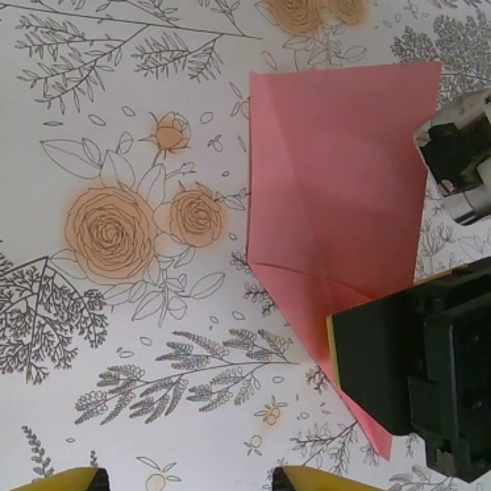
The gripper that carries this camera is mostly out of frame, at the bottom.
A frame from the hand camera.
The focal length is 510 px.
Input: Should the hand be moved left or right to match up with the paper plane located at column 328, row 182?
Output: The answer is right.
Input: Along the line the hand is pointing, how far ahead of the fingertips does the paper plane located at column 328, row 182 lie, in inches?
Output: Estimated 7.5 in.
